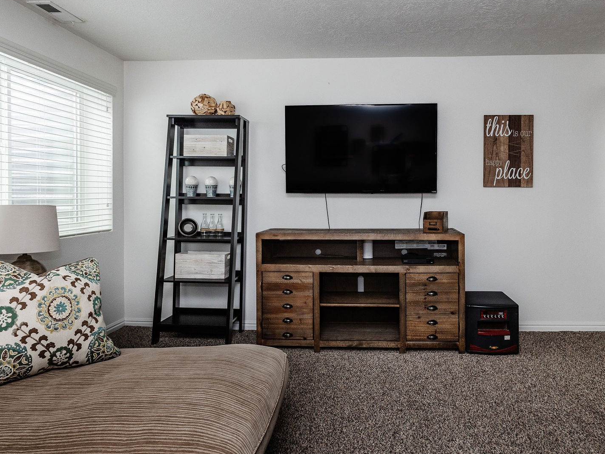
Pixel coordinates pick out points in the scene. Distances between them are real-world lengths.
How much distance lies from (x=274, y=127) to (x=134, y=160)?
128 cm

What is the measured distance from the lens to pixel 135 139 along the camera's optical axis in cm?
374

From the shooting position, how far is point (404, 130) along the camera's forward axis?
3.19 meters

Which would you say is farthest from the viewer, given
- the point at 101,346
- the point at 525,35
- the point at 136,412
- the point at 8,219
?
the point at 525,35

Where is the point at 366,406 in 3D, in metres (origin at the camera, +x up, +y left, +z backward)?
(-0.96, -0.35, -2.19)

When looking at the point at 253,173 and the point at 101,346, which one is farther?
the point at 253,173

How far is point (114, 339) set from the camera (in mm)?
3510

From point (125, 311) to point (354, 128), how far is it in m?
2.59

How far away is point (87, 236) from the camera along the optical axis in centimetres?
335

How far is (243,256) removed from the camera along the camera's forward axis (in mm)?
3501

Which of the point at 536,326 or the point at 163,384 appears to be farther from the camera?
the point at 536,326

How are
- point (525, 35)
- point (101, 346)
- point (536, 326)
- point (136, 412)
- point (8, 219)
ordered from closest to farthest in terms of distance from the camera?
point (136, 412) < point (101, 346) < point (8, 219) < point (525, 35) < point (536, 326)

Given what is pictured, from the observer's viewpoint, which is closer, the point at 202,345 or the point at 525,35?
the point at 525,35

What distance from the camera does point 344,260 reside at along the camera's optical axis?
3.15m

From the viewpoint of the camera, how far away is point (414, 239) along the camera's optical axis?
2909 millimetres

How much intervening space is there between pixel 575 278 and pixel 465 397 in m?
1.76

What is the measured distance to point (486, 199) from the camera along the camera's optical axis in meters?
3.25

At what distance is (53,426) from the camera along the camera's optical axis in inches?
52.6

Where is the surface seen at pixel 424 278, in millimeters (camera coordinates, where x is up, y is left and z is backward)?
(-375, -894, -2868)

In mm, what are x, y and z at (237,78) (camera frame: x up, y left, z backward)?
(1290, 546, -3546)

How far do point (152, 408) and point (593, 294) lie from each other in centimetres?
343

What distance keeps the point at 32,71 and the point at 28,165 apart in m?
0.61

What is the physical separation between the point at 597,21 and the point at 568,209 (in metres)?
1.45
